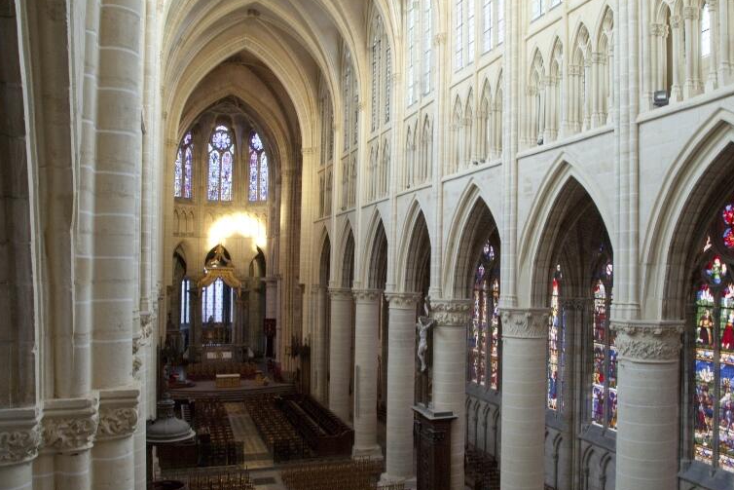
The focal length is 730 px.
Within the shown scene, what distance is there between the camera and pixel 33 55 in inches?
208

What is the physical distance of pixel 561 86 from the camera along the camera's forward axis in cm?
1482

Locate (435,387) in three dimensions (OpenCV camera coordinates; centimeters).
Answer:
(192, 396, 2040)

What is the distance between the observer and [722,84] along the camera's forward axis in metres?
10.6

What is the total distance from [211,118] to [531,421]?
3909 cm

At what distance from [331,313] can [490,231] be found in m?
13.2

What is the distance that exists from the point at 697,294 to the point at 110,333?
14.8 metres

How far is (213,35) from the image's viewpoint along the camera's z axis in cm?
3496

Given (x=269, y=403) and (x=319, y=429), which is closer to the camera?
(x=319, y=429)

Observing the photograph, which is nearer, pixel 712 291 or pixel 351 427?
pixel 712 291

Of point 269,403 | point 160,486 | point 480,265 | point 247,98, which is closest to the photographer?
point 160,486

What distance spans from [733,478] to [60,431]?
14.9m

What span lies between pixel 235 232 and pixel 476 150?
3498 centimetres

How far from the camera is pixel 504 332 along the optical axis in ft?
54.3

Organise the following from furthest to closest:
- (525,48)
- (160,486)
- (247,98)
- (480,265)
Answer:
(247,98), (480,265), (160,486), (525,48)

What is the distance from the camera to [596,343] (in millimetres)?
21405

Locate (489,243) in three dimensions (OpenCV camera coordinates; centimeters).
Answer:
(460, -7, 2741)

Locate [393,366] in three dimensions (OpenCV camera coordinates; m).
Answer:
(0.90, 4.01, 24.24)

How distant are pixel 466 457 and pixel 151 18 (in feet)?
57.5

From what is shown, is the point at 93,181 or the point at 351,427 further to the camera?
the point at 351,427

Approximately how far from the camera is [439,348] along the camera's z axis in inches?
797

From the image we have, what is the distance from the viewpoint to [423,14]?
22773mm

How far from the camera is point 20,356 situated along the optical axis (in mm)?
5740
